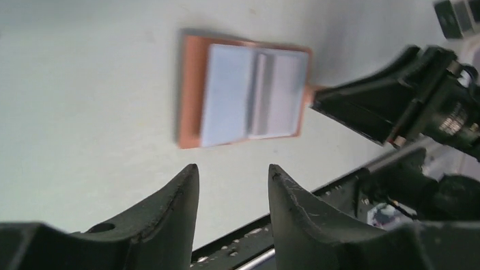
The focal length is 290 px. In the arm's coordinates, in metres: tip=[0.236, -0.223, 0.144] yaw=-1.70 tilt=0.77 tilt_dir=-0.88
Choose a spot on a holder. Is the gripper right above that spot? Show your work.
Holder: at (245, 93)
Spot straight below the gripper: (146, 110)
Offset right in the picture: about 0.098 m
Offset up in the picture: about 0.006 m
Picture right, in the arm's axes = (cos(yaw), sin(yaw)) = (cos(-1.70), sin(-1.70)) = (-0.129, -0.992)
Picture up, in the arm's axes = (-sin(yaw), cos(yaw)) = (0.992, -0.129)
Move = offset right * picture right + offset up * picture up = 0.098 * (-0.129, -0.992) + 0.006 * (0.992, -0.129) = (-0.007, -0.098) m
Goal = tip + move = (0.236, -0.223) + (-0.007, -0.098) = (0.229, -0.321) m
Distance to move = sqrt((-0.007)^2 + (-0.098)^2) = 0.098 m
Lined up (within 0.02 m)? 0.098 >= 0.02, so no
